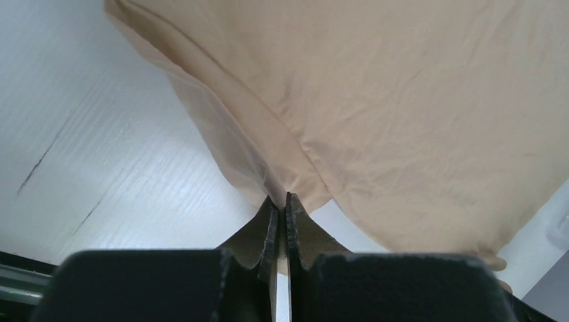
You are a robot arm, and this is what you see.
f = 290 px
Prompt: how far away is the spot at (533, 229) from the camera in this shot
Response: 0.519 metres

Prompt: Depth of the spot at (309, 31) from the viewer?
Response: 0.212 metres

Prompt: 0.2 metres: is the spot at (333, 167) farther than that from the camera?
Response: Yep

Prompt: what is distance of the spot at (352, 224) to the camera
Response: 0.316 metres

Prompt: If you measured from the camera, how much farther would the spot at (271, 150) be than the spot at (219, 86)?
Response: 0.037 metres

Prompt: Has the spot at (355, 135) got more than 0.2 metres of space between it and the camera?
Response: Yep

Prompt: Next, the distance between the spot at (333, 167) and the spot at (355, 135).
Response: 0.036 metres

